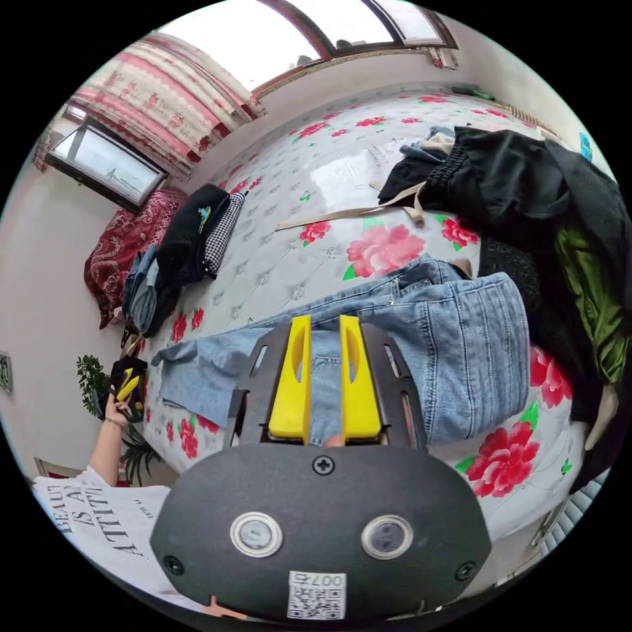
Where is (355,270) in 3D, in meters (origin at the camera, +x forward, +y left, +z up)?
(0.394, -0.089, 0.116)

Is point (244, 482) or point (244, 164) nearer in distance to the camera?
point (244, 482)

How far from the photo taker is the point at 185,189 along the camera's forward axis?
4.592 ft

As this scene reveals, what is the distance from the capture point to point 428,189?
1.076ft

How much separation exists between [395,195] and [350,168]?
267 millimetres

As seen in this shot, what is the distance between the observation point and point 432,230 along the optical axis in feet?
1.10

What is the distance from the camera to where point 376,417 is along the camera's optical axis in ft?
0.20

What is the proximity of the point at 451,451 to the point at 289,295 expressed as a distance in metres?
0.47

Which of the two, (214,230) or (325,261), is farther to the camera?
(214,230)

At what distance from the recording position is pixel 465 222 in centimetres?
29.8

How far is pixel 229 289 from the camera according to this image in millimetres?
595

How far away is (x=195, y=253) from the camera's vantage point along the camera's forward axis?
60.4 cm

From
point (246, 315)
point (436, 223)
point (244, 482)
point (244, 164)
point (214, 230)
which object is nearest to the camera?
point (244, 482)

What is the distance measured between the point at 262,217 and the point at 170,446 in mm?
1057

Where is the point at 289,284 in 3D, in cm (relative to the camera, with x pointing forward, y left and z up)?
(46.8, 6.6, 9.8)

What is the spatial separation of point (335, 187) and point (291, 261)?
0.987ft

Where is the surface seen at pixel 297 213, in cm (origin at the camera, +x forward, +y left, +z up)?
(55.2, 6.1, 36.2)

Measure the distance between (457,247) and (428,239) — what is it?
2.58 inches

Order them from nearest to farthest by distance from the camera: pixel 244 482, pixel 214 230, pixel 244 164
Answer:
pixel 244 482, pixel 214 230, pixel 244 164

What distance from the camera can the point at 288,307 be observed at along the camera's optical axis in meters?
0.45

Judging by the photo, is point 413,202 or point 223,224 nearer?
point 413,202

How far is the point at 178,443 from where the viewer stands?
20.89 inches

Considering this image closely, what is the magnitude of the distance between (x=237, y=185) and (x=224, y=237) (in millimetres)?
618
